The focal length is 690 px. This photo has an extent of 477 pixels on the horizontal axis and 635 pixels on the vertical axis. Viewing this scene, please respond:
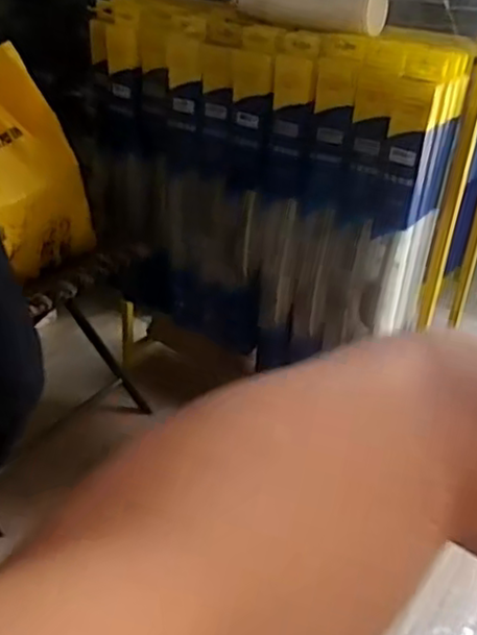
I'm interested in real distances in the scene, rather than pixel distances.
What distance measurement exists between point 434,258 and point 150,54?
55.3cm

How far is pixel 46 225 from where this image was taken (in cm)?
113.7

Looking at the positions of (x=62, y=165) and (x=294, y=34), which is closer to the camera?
(x=294, y=34)

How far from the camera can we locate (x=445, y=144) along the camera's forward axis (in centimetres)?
102.2

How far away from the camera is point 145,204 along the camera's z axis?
4.251 ft

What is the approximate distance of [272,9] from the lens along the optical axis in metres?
1.027

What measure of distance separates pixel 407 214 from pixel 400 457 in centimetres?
85.5

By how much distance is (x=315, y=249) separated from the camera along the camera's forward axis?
1.150 meters

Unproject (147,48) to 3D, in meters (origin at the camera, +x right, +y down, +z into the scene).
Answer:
(-0.143, -0.419, 1.119)

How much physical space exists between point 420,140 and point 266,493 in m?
0.864

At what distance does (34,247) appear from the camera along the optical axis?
1.130m

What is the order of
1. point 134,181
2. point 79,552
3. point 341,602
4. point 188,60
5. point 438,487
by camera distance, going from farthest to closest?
point 134,181 → point 188,60 → point 438,487 → point 341,602 → point 79,552

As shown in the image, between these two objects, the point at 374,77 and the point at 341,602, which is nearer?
the point at 341,602

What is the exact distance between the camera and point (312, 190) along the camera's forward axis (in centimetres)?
110.4

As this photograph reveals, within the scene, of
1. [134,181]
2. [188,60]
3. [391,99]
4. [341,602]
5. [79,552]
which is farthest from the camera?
[134,181]

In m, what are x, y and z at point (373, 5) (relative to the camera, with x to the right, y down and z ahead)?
(0.183, -0.424, 0.988)

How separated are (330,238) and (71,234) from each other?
443 millimetres

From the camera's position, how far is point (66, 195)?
1154 mm

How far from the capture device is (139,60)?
1132 mm

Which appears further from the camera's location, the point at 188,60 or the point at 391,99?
the point at 188,60

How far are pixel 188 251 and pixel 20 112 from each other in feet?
1.226

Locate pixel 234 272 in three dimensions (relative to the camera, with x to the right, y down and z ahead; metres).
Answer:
(-0.008, -0.078, 1.249)

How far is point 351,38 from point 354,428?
2.909 ft
